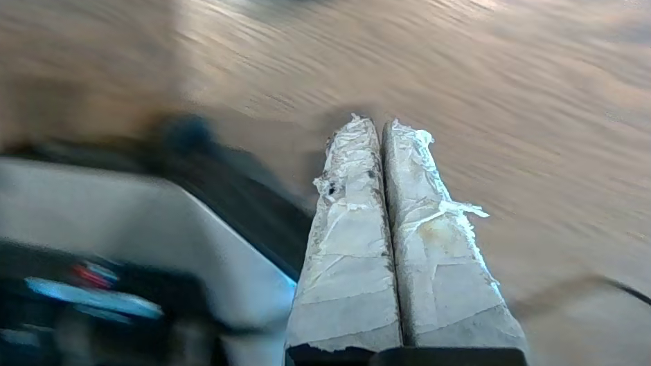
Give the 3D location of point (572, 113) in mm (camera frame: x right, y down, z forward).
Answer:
(311, -87, 545)

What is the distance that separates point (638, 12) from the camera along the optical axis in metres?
0.487

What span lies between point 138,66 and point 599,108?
62.6cm

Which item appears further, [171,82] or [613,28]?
[171,82]

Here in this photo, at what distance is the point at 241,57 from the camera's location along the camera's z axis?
61.0 centimetres

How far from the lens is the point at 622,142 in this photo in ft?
1.783

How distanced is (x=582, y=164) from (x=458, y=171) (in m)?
0.156

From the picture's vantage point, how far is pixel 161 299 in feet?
1.526

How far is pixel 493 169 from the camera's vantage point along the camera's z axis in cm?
59.3

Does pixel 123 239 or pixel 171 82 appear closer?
pixel 123 239

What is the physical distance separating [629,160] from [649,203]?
0.222ft

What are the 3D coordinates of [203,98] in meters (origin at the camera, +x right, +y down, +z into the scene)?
(-0.176, -0.122, 0.644)

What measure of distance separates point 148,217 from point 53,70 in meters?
0.410

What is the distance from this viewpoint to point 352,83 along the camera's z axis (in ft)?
1.938

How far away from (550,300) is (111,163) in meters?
0.614

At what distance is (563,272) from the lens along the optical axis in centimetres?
63.3

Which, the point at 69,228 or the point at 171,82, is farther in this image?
the point at 171,82

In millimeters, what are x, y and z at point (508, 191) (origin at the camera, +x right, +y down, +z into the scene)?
(251, 12, 601)

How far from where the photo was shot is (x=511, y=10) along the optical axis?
51.6cm

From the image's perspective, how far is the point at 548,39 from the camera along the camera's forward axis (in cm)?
51.8

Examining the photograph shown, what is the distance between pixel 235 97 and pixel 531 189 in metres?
0.428
